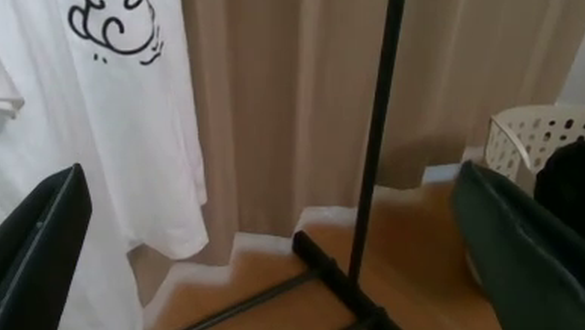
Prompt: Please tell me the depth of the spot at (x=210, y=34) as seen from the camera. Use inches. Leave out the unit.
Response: 32.5

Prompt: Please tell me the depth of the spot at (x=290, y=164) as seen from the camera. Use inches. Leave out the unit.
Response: 42.2

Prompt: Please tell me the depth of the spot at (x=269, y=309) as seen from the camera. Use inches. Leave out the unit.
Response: 41.3

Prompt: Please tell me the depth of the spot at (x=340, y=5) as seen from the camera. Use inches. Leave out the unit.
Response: 39.0

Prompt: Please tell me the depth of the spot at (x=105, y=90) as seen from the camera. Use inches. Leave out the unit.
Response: 21.1

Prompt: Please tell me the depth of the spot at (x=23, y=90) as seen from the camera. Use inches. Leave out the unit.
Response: 14.6

